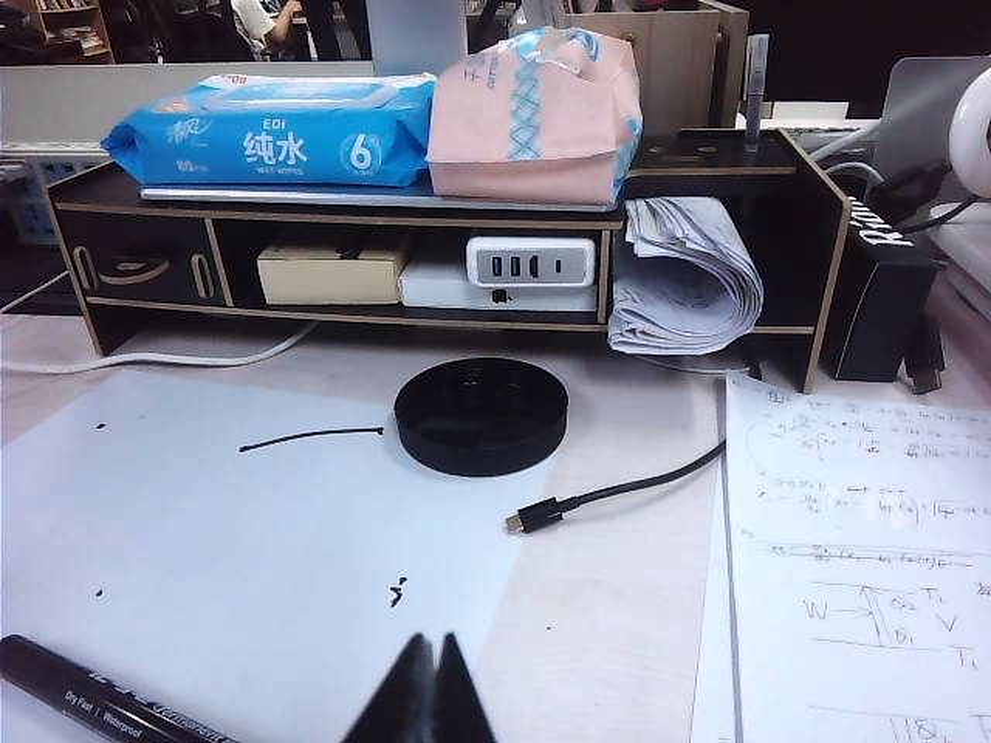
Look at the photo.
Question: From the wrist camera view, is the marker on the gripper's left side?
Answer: Yep.

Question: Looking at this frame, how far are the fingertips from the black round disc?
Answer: 30.4 cm.

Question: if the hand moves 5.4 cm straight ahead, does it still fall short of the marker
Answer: Yep.

